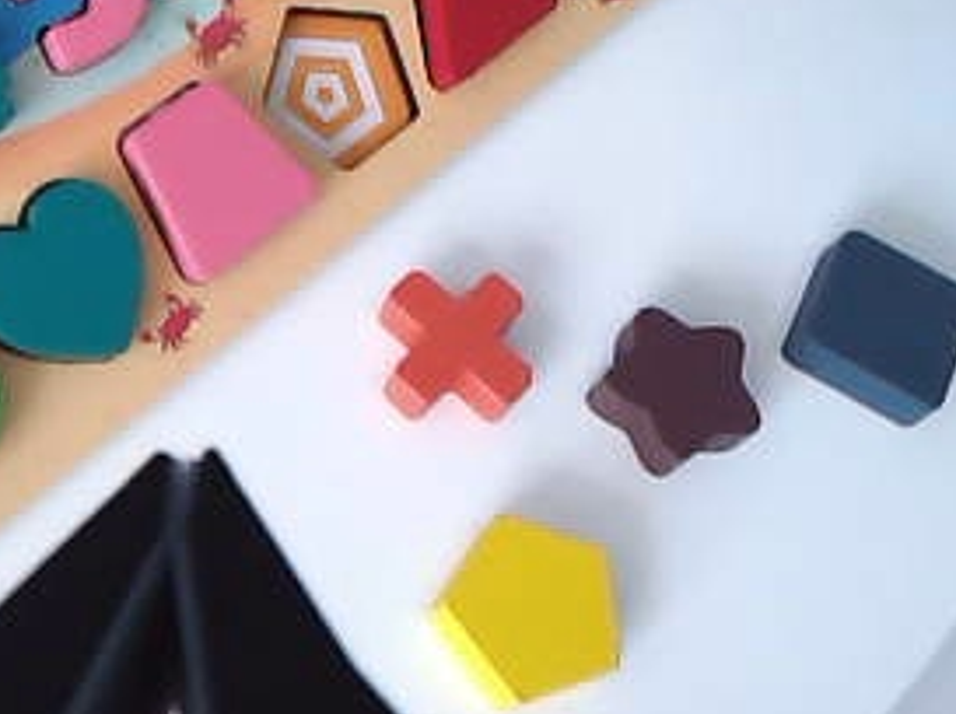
Picture a shutter sliding down over the image from the top. Which gets covered first: the brown star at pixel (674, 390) or the yellow pentagon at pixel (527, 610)? -> The brown star
Should the camera pan left to bring the brown star to the centre of the shot? -> No
To slide the brown star away from the centre of the photo, which side of it should you push on, right or left? -> Left
Leave the leftmost of the two items and take the other. Which one gets taken, the yellow pentagon or the cube at pixel (884, 320)? -> The cube
Which of the cube at pixel (884, 320) or the red cross could be slid left, as the camera sees it, without getting any closer to the other? -> The red cross
